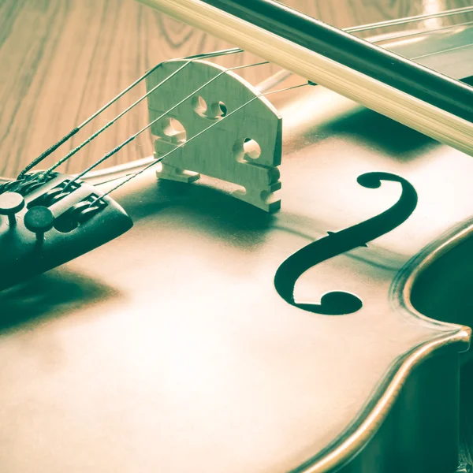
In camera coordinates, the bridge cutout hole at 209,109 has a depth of 28.9 centimeters.
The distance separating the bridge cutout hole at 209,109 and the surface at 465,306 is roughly 8.6 centimeters.
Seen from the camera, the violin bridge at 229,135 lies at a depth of 28.4 centimeters.
